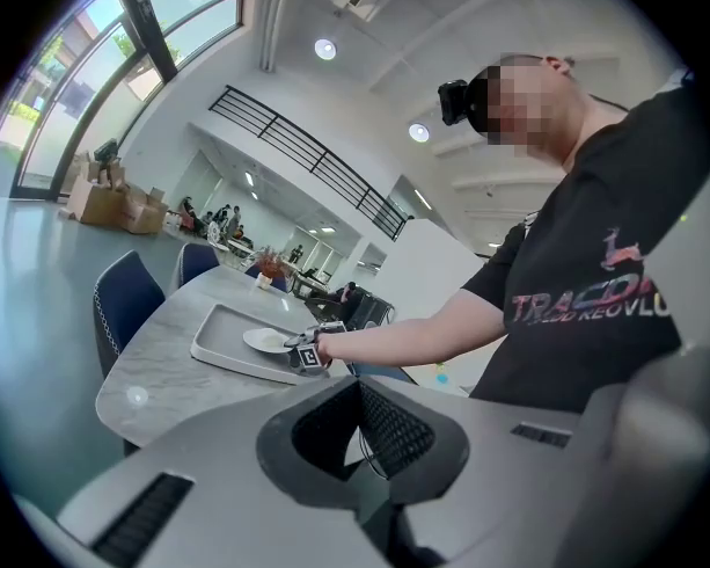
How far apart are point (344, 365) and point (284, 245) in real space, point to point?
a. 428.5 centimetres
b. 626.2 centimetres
b.

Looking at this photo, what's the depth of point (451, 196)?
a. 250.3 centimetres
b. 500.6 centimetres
b.

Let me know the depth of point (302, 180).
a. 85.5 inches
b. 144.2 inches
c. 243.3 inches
b.

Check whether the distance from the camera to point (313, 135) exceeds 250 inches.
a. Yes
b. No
b.

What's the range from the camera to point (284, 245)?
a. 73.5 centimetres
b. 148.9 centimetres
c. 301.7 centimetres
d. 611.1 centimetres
d.

